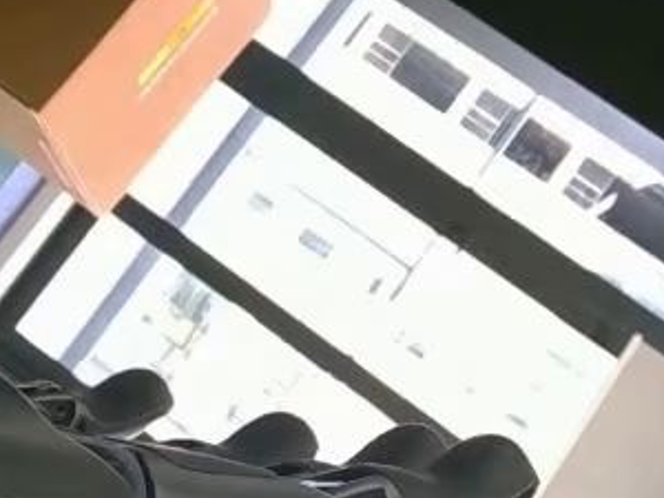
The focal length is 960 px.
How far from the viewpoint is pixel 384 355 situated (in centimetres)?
293.9

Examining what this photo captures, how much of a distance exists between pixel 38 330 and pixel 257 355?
27.53 inches

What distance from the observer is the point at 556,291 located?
115.39 inches

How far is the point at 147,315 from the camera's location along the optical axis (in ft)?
9.79

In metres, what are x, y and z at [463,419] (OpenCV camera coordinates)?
(0.389, 0.507, 2.911)

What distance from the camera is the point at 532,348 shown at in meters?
2.93

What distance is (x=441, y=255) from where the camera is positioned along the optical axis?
296.8 cm

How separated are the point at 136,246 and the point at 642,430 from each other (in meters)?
1.61

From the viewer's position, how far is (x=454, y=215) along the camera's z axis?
295.6 cm

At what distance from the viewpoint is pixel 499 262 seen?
9.660 ft

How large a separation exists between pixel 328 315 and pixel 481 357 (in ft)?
1.57

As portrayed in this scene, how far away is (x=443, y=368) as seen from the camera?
2.93 metres

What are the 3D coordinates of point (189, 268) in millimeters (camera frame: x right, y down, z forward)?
(-451, 60, 2989)

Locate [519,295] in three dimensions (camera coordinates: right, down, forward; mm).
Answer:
(564, 138, 2948)

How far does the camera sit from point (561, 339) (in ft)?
9.62
